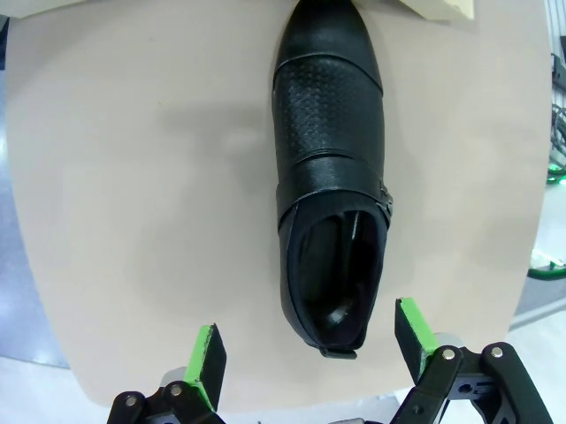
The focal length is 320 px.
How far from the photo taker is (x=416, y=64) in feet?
0.799

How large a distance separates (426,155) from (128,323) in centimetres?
33.6

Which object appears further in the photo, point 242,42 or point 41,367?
point 41,367

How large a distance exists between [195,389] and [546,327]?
2.070 meters

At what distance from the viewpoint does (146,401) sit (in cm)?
8.7

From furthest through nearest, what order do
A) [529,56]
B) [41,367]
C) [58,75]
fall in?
[41,367]
[529,56]
[58,75]

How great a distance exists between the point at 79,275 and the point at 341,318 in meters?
0.248

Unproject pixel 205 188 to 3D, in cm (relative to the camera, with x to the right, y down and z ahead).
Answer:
(-7.0, -3.4, 25.7)

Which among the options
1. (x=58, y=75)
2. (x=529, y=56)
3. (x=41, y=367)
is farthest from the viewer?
(x=41, y=367)

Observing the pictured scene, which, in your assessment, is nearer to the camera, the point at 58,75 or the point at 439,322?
the point at 58,75

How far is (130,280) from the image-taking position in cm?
27.4

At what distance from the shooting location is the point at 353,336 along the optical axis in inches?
8.72

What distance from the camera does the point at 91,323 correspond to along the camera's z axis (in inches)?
11.17

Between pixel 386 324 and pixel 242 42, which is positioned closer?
pixel 242 42

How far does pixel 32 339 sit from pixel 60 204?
1602mm

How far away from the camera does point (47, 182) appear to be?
0.756 ft

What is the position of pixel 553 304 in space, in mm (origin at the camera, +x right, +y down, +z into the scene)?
(1688, 482, 1514)

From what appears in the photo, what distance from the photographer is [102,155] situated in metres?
0.233

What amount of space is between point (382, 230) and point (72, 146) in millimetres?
259

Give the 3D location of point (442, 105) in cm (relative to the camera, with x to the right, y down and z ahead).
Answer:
(14.2, -11.5, 25.9)

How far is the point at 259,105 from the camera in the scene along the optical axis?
24.0cm

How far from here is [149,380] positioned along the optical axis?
1.045ft

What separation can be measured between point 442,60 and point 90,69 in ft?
1.018
